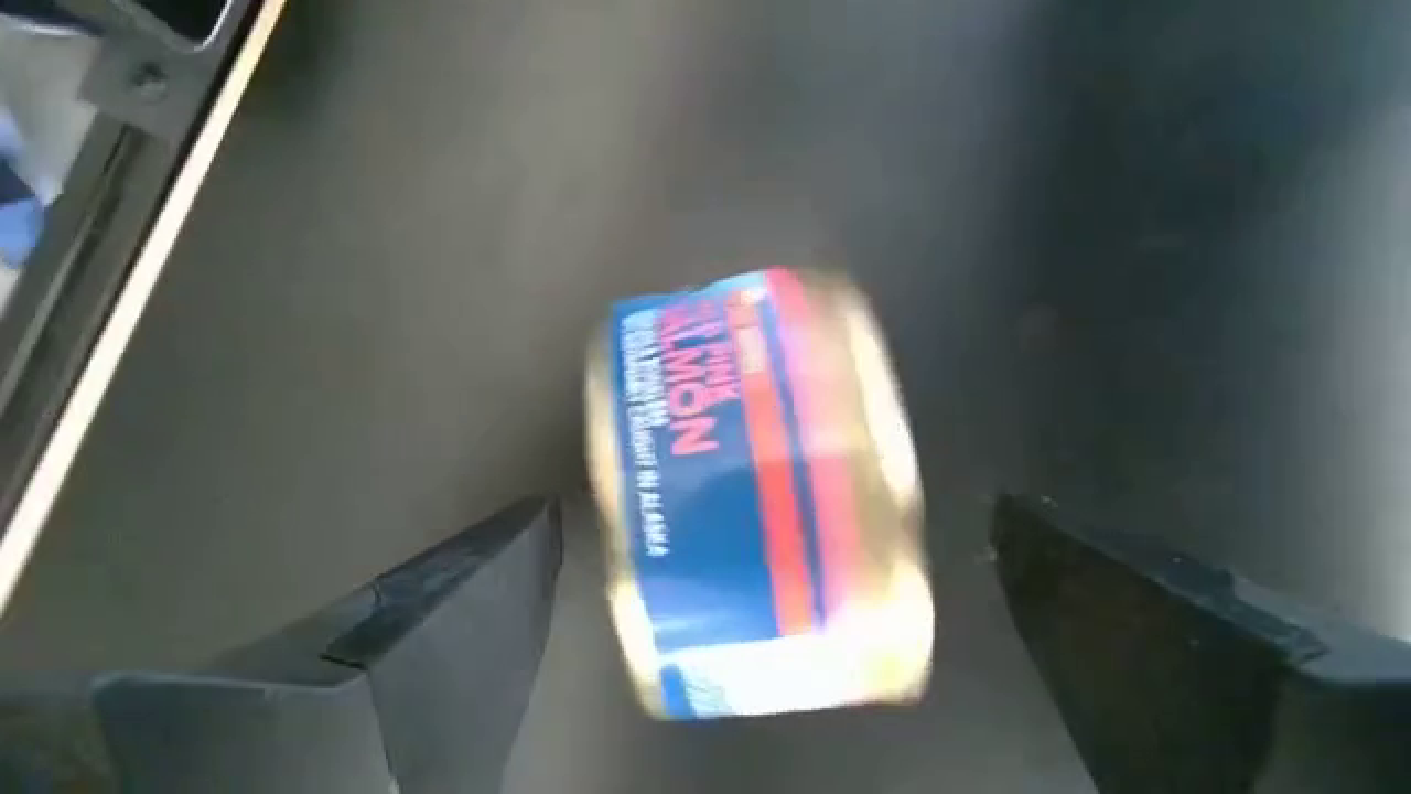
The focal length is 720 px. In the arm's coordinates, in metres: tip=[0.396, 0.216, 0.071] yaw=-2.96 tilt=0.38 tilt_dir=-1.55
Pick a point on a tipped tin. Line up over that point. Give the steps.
Tipped tin: at (761, 497)
Going straight down, the gripper lands at: (788, 519)
Error right in the picture ≈ -0.006 m
Error up in the picture ≈ 0.005 m
Picture right, in the arm's axes = (cos(yaw), sin(yaw)) = (cos(-2.96), sin(-2.96)) = (-0.984, -0.181)
Picture up, in the arm's axes = (-sin(yaw), cos(yaw)) = (0.181, -0.984)
Move = error right · picture right + error up · picture up = -0.006 · (-0.984, -0.181) + 0.005 · (0.181, -0.984) = (0.007, -0.004) m
Target = tip + move = (0.396, 0.216) + (0.007, -0.004) = (0.403, 0.212) m
Distance to move = √(0.007² + (-0.004)²) = 0.008 m
Lined up before the move (within 0.02 m)? 0.008 < 0.02, so yes
